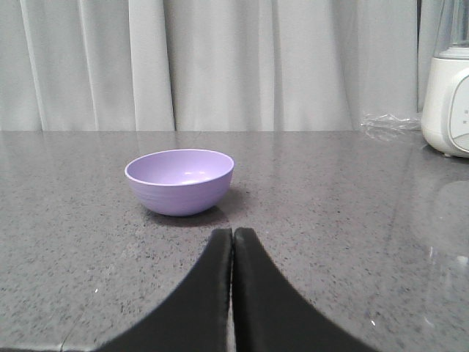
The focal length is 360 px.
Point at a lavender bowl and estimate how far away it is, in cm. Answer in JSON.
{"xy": [194, 171], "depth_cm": 50.1}
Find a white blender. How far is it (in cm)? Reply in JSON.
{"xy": [445, 117], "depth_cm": 59.1}
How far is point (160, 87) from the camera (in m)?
0.826
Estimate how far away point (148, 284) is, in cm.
32.0
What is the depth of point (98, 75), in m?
0.830
